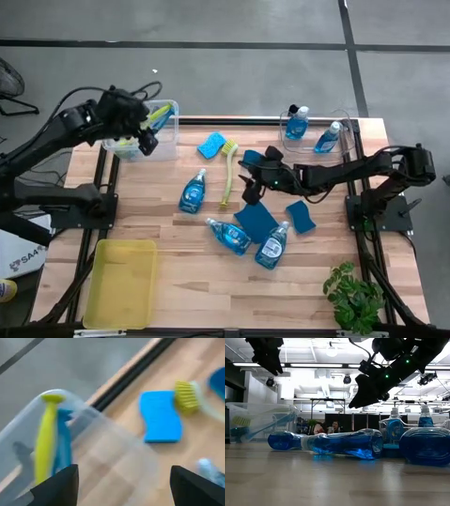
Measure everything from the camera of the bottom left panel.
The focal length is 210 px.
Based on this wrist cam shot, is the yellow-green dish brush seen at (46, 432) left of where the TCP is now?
Yes.
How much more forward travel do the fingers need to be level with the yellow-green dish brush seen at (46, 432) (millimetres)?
Approximately 140 millimetres.
